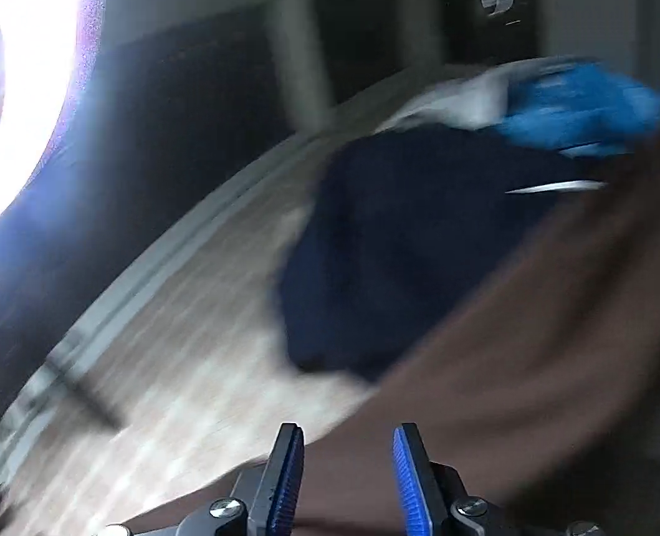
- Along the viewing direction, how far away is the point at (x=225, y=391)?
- 0.327 m
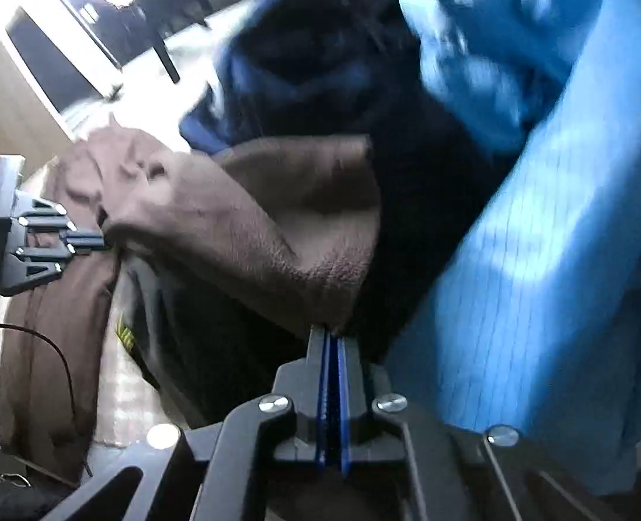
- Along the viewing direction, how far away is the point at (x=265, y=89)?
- 0.168 m
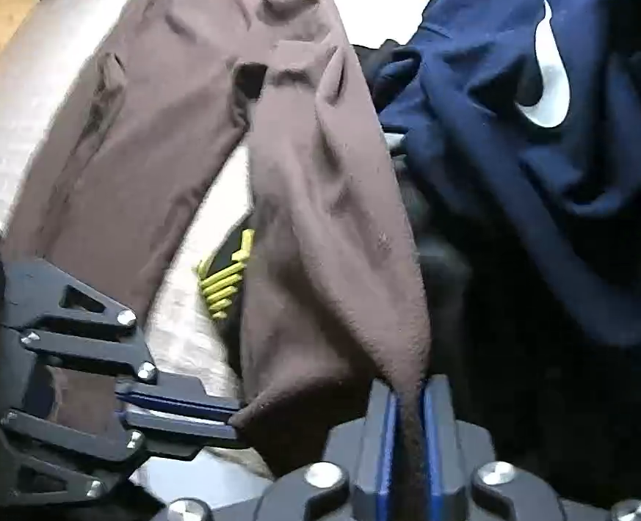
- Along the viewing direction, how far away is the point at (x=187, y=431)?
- 0.184 m
